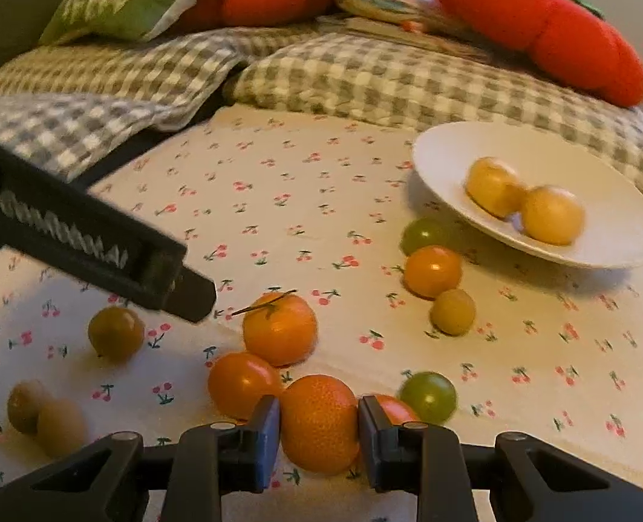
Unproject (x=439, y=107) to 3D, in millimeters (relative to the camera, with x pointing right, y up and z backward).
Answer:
(122, 161, -440)

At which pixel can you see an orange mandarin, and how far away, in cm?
(318, 424), 13.1 cm

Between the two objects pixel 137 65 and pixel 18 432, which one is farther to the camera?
pixel 137 65

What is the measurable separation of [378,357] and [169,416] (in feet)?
0.368

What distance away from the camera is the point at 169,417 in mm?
199

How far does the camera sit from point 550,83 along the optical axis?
48.5 centimetres

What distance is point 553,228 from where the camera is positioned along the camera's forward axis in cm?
28.8

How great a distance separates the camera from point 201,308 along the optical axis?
6.11 inches

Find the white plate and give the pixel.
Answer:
[618, 249]

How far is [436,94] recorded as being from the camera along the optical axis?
0.442 m

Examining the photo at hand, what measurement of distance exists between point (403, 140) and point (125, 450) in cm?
40.8

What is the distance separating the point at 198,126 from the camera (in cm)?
47.1

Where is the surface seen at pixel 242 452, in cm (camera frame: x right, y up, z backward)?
(-1.8, -4.4, -9.7)

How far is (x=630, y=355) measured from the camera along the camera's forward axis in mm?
242

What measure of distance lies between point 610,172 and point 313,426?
371 mm

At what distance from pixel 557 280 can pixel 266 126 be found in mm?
328

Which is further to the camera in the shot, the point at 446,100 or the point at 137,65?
the point at 137,65

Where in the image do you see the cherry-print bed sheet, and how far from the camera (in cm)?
(593, 375), 22.7 cm

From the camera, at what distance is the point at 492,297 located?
10.79 inches

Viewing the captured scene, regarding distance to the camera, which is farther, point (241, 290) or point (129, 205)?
point (129, 205)
